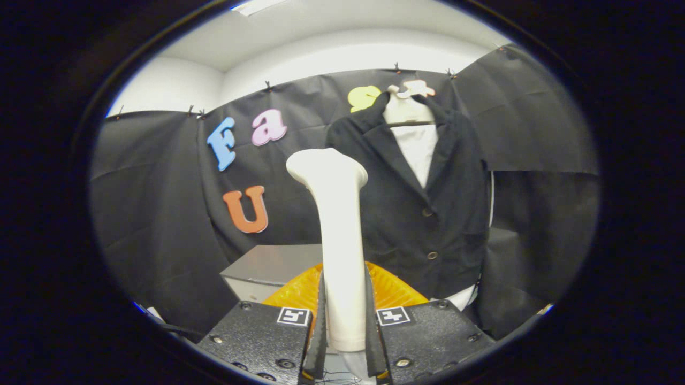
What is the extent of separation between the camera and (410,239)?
358 mm

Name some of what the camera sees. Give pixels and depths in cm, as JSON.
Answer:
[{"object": "garment steamer", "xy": [336, 224], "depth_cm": 12.1}]

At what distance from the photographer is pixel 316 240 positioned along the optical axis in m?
0.835

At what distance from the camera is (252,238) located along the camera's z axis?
2.754 ft

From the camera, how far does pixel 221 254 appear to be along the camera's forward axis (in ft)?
2.682

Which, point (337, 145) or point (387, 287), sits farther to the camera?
point (337, 145)

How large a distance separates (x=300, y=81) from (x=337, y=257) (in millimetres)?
1019

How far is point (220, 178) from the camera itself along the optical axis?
79.9cm

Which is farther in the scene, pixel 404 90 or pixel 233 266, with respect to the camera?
pixel 404 90

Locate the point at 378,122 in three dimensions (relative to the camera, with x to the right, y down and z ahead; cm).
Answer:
(7.2, -19.8, 35.6)

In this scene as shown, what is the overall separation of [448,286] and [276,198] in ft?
2.679

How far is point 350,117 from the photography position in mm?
382

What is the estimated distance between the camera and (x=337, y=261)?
11.1cm

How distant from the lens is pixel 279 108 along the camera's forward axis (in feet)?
2.444

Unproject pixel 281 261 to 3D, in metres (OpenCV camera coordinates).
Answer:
(-0.230, 0.255, 0.564)

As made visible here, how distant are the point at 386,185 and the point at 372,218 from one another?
3.30 inches

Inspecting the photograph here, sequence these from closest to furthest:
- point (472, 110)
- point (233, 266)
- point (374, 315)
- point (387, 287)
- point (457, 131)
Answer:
point (374, 315) < point (387, 287) < point (457, 131) < point (233, 266) < point (472, 110)

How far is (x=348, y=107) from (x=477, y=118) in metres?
0.748
